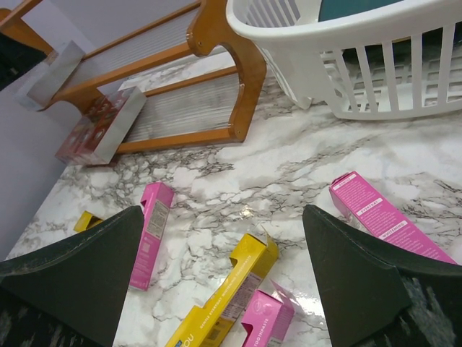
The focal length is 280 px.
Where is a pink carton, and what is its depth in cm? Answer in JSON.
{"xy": [157, 195], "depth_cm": 44.0}
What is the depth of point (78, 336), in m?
0.09
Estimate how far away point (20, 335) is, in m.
0.07
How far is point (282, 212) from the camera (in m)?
0.35
